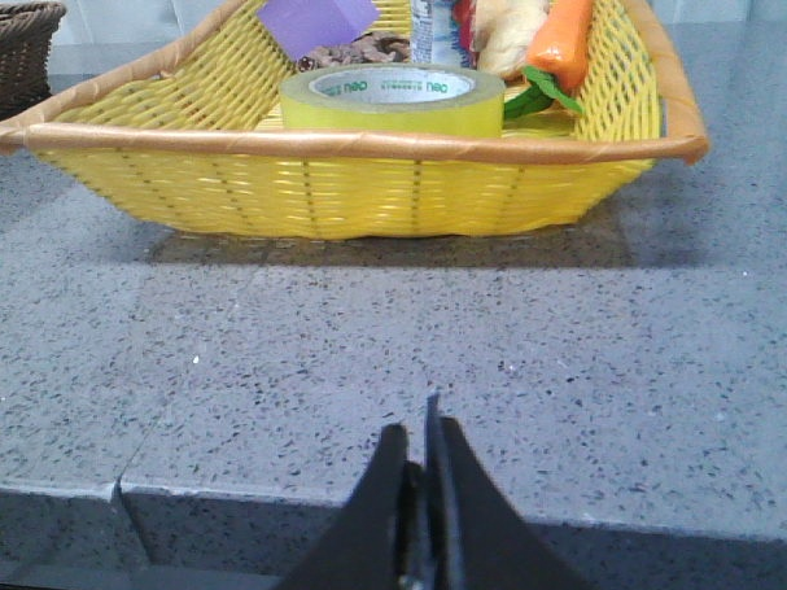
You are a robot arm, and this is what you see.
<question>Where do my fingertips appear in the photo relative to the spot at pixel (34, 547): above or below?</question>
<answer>above</answer>
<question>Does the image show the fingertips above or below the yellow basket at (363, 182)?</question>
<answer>below</answer>
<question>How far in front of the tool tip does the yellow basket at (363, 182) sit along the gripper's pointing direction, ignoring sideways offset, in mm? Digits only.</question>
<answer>171</answer>
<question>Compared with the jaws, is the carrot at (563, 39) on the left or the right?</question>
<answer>right</answer>
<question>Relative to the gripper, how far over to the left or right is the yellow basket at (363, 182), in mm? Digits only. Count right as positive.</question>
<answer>-24</answer>
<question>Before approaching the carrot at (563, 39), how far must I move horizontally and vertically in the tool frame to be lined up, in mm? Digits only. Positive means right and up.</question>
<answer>(94, 80)</answer>
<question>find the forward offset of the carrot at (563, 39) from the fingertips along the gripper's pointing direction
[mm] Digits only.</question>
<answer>350</answer>
